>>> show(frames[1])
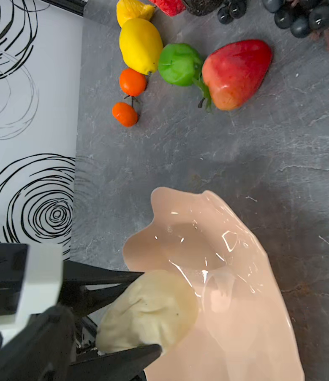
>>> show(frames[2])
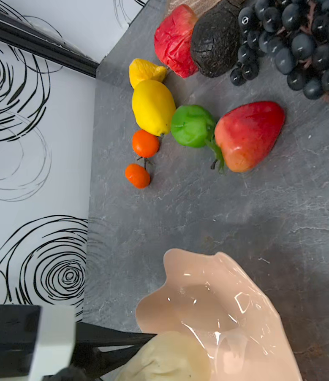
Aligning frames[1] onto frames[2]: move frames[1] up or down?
down
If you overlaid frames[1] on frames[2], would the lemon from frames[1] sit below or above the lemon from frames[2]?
above
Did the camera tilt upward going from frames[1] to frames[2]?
yes
